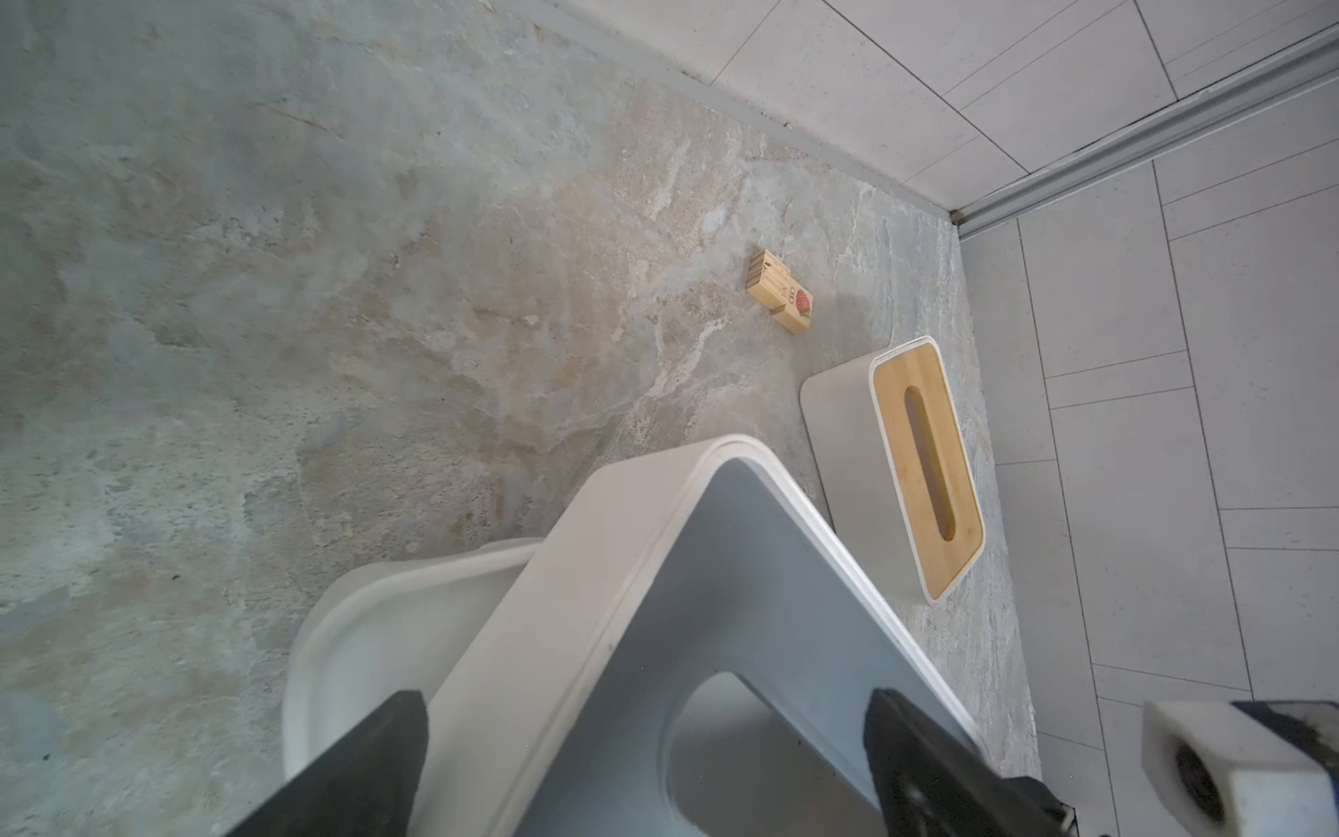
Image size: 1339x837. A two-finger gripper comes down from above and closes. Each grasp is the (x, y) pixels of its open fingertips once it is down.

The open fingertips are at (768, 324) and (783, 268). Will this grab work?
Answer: Yes

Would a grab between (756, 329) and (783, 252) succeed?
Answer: Yes

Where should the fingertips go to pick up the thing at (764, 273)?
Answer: [[743, 252], [805, 336]]

